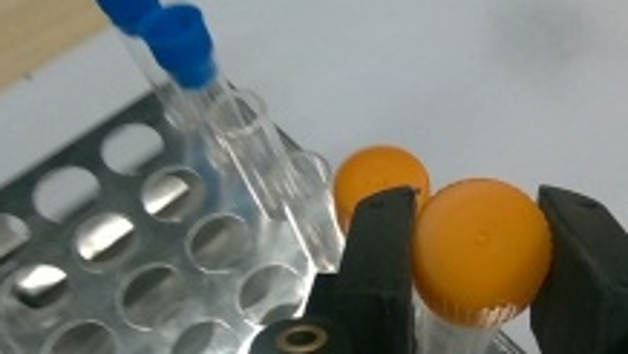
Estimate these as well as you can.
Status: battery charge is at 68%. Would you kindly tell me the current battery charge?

The battery charge is at 68%.

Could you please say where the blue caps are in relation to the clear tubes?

The blue caps are on the ends of clear tubes.

Camera-to-orange-capped tube at <476, 246> range? (Unit: centimetres) Roughly is fine. Format: JSON

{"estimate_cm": 9}

Along the optical axis, what's the offset from the point at <182, 300> to the point at <99, 53>? (Unit: centimetres) Roughly is fine. Format: JSON

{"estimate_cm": 16}

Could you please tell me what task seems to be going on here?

Handling capped test tubes

Along the viewing direction, how far away is the metal rack at <99, 286>? (Unit: centimetres) Roughly is fine. Format: JSON

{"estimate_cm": 19}

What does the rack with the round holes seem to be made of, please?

The rack seems to be made of shiny metal.

